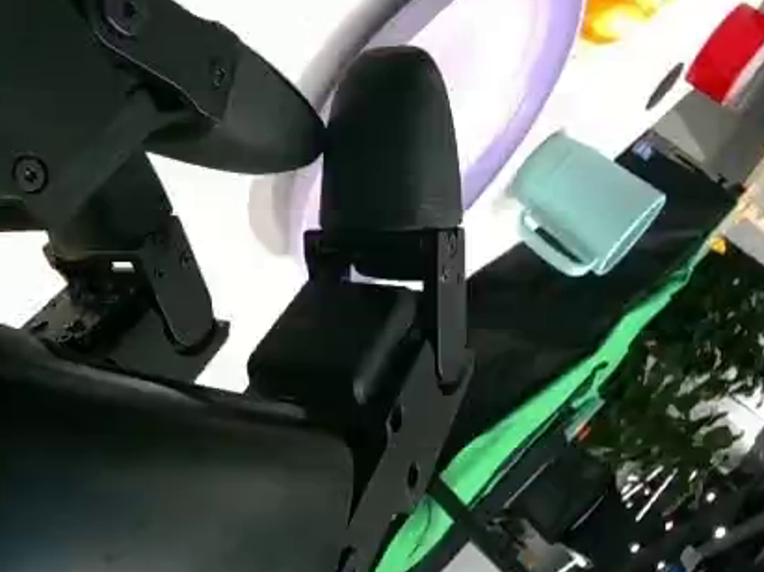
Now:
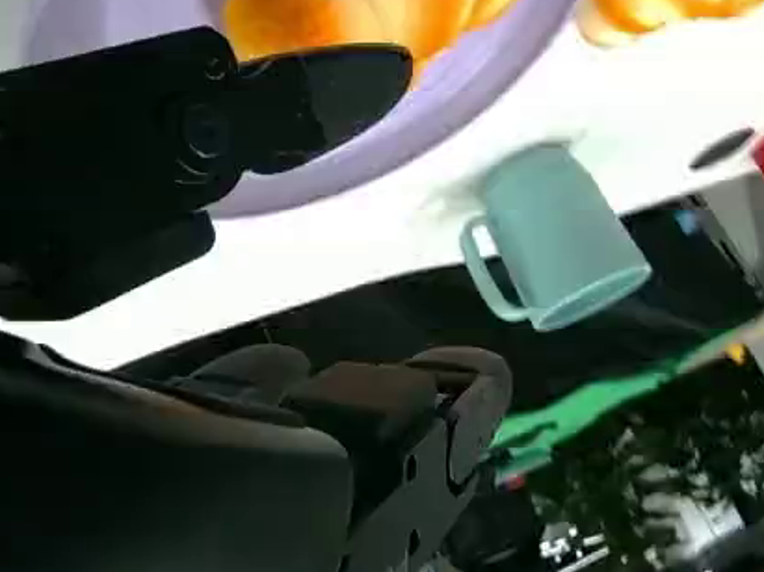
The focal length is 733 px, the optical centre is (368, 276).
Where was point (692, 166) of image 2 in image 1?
[647, 106]
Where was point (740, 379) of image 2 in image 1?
[729, 268]
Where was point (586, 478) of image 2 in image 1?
[629, 415]
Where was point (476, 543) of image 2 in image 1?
[559, 514]
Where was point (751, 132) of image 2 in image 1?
[682, 65]
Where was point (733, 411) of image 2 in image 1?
[734, 300]
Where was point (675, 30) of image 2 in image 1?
[620, 23]
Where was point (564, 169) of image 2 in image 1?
[571, 149]
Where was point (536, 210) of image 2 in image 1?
[567, 187]
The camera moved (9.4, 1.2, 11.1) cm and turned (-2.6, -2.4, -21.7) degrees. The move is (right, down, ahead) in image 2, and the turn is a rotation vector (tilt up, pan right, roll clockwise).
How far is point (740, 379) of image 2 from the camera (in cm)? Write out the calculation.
Match in image 1: (729, 268)
Lens distortion: small
With the camera's turn undone = (729, 268) rotated by (2.6, 2.4, 21.7) degrees = (749, 377)
Parallax in x = 749 − 740 = 9 px, too small to triangulate
Estimated depth ≈ 387.8 cm
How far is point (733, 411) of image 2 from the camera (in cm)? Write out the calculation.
Match in image 1: (734, 300)
Lens distortion: small
With the camera's turn undone = (734, 300) rotated by (2.6, 2.4, 21.7) degrees = (741, 409)
Parallax in x = 741 − 733 = 8 px, too small to triangulate
Estimated depth ≈ 389.3 cm
